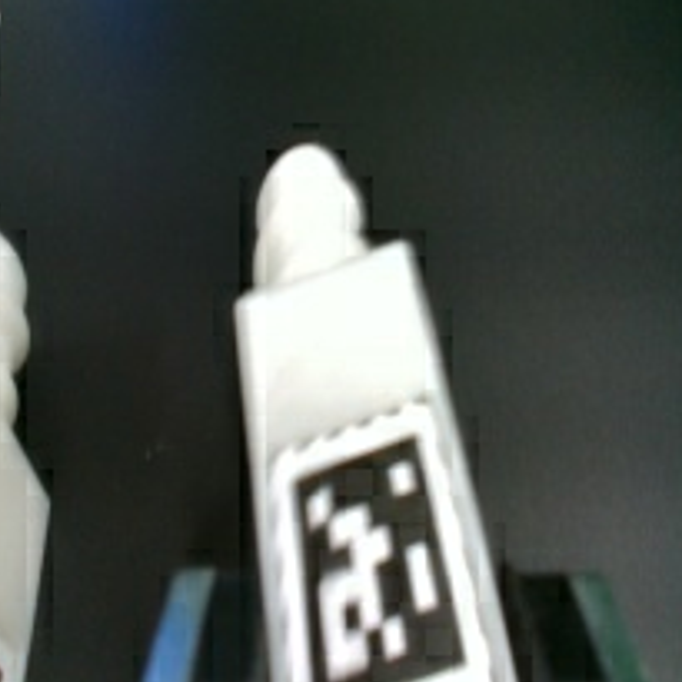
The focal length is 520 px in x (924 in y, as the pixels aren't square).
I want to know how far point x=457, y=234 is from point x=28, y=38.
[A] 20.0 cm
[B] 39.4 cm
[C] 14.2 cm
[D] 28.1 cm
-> C
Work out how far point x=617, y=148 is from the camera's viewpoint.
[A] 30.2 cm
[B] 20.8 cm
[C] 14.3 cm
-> C
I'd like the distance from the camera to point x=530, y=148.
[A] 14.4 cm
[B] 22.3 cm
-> A
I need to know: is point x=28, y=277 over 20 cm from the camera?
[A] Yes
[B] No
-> B
